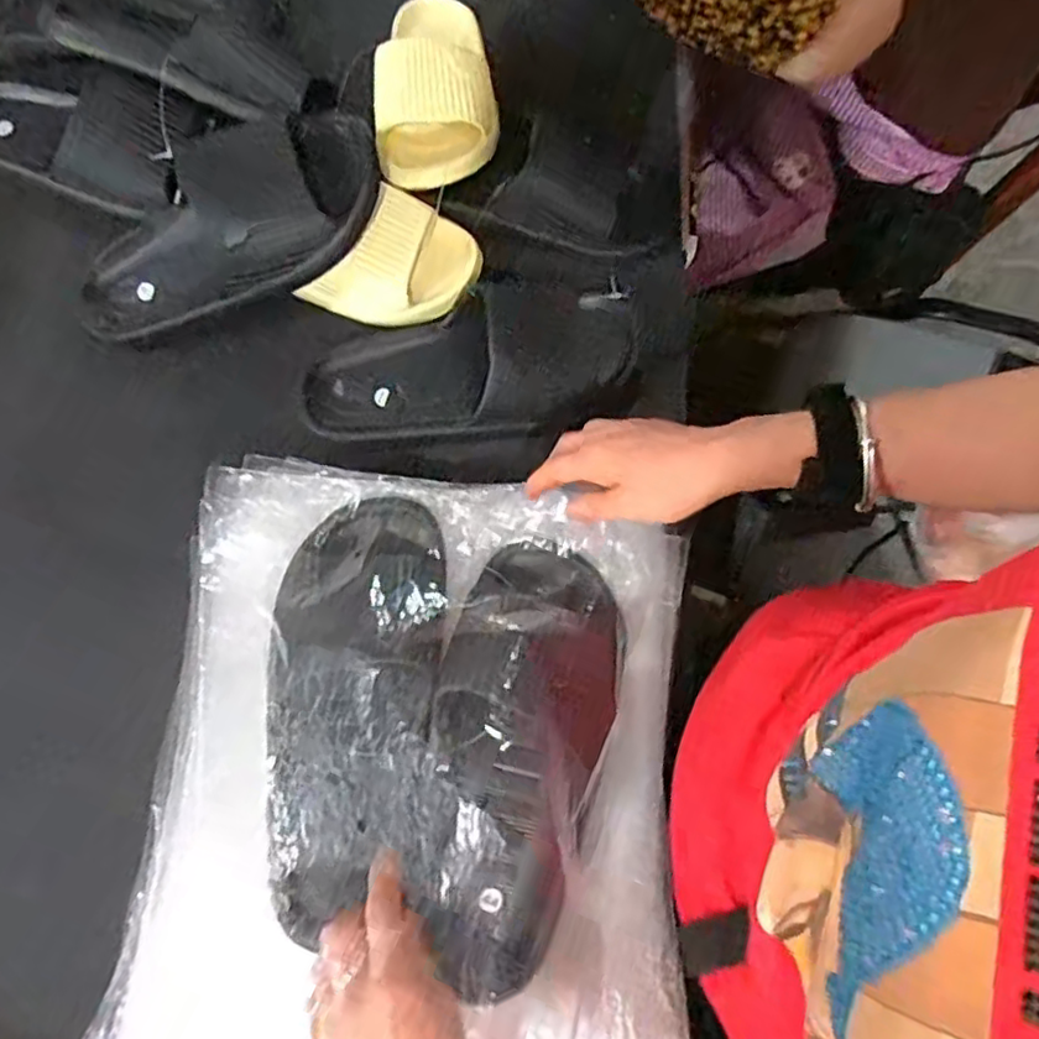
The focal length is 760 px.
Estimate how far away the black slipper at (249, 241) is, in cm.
59.2
